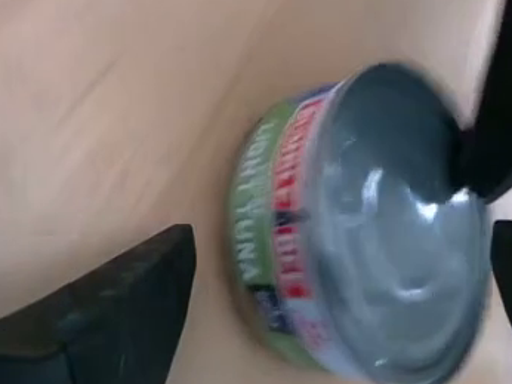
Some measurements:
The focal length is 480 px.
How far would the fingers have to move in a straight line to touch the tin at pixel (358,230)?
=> 1.3 centimetres.
